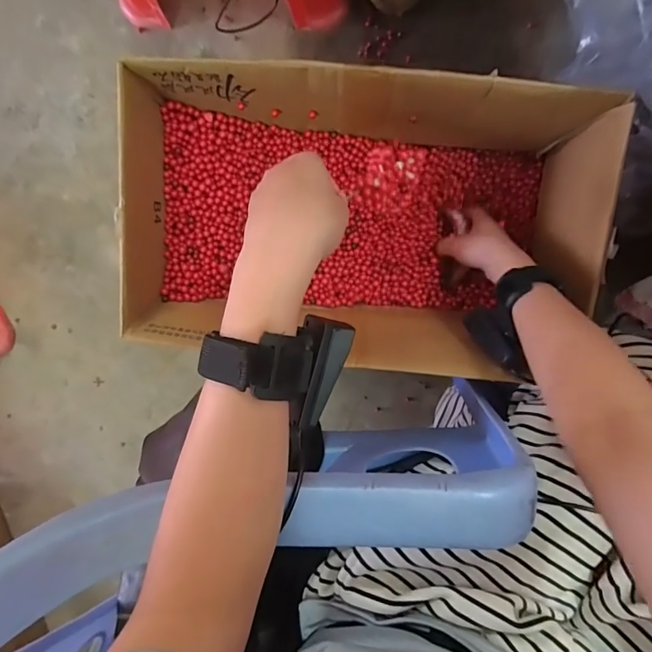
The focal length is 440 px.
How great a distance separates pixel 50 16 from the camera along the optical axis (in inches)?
32.35

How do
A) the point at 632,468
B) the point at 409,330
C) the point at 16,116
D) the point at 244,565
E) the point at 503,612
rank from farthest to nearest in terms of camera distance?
1. the point at 16,116
2. the point at 409,330
3. the point at 503,612
4. the point at 632,468
5. the point at 244,565

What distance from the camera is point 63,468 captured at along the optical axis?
93.6cm

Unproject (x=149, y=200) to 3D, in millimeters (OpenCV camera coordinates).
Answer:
(-179, -127, 450)

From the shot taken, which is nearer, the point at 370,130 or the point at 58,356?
the point at 370,130

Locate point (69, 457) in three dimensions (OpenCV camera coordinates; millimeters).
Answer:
(-545, 280, 933)

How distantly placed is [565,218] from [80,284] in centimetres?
86.2

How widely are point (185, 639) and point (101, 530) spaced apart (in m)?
0.082

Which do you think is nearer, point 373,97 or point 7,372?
point 373,97

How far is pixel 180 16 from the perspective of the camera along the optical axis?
786mm

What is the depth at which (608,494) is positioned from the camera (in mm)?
253

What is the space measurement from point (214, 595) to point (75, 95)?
35.99 inches

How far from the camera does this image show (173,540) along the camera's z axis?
0.722ft

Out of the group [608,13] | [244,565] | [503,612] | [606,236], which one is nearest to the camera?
[244,565]

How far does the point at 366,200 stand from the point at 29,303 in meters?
0.837

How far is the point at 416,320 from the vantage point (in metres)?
0.489

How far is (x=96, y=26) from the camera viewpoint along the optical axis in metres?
0.791

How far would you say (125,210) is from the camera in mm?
408

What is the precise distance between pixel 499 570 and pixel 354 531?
165 millimetres

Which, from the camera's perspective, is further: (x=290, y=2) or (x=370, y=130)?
(x=290, y=2)

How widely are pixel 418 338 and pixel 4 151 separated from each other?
2.880 ft

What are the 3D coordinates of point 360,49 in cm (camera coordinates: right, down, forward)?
(6.1, -48.3, 78.0)

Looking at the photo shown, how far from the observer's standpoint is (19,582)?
233mm
